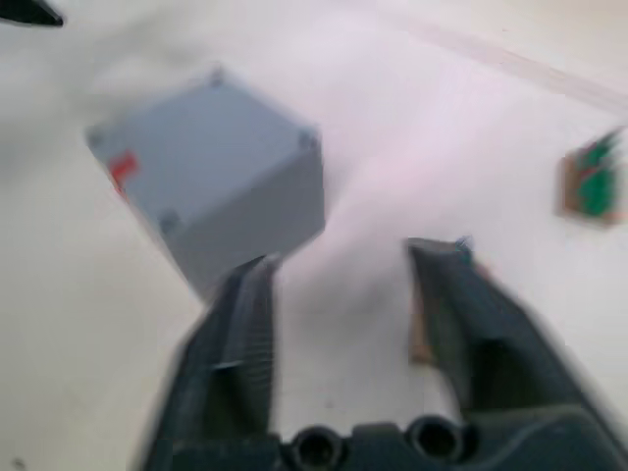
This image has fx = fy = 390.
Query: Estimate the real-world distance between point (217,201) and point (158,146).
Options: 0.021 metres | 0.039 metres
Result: 0.039 metres
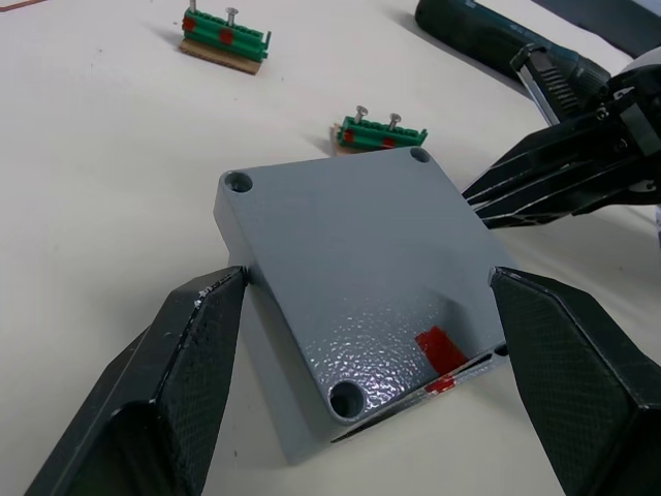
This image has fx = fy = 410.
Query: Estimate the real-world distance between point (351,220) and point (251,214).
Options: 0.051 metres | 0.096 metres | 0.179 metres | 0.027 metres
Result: 0.027 metres
